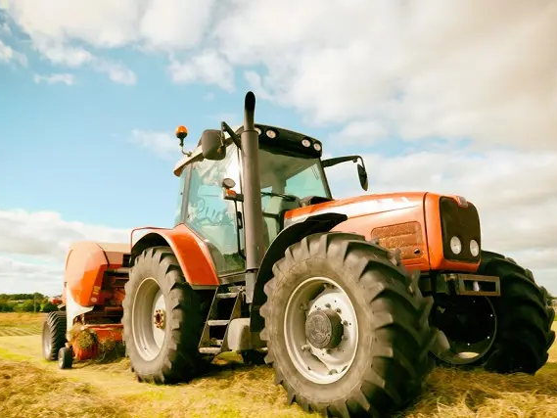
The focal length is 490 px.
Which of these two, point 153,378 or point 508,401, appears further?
point 153,378

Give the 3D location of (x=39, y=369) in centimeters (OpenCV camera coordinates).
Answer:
(-260, 175, 540)

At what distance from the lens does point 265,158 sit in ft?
17.1

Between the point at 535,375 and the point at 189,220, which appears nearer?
the point at 535,375

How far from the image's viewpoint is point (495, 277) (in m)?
3.93

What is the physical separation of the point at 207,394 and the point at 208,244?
1.74 meters

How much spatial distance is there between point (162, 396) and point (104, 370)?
235 centimetres

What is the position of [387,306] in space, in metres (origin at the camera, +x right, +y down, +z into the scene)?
(0.64, 0.58, 2.89)

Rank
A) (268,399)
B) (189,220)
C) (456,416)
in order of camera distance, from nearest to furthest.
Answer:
(456,416) < (268,399) < (189,220)

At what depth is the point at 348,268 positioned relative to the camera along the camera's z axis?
3.17 m

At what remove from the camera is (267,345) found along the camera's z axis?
3731 mm

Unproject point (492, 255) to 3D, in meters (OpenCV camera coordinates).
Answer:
(2.06, 0.45, 4.67)

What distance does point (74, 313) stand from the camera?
7.83 m

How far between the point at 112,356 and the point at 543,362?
5636 mm

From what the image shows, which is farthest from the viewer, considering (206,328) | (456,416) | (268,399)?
(206,328)

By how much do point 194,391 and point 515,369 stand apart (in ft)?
9.29

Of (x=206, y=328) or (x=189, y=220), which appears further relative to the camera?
(x=189, y=220)

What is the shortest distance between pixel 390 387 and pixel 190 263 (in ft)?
9.15

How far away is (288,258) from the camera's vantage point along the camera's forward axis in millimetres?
3655

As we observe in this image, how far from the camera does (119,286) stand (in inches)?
301

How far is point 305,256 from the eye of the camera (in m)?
3.51

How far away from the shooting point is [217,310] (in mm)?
5165

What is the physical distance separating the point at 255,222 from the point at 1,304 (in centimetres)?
3640
